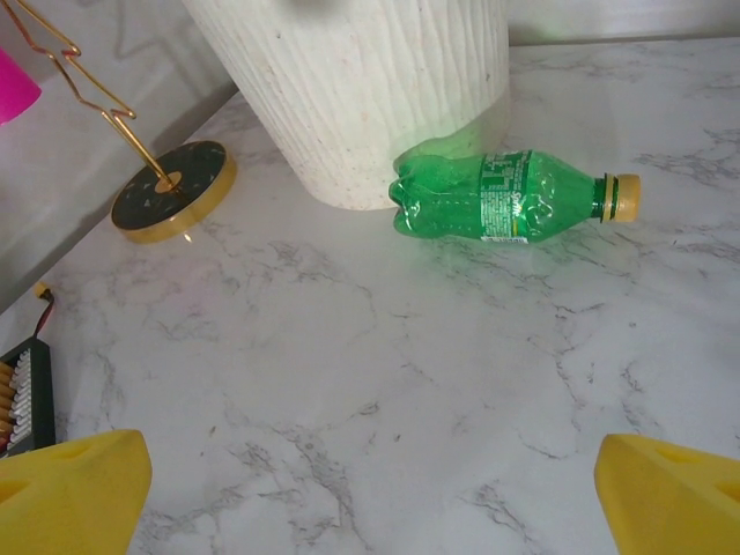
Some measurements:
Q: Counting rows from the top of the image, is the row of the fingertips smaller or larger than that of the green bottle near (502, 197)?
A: Larger
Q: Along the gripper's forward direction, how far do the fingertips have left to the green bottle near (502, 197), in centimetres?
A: 21.9 centimetres
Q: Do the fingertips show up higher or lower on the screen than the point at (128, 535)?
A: Higher
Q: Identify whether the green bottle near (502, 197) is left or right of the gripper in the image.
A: Right
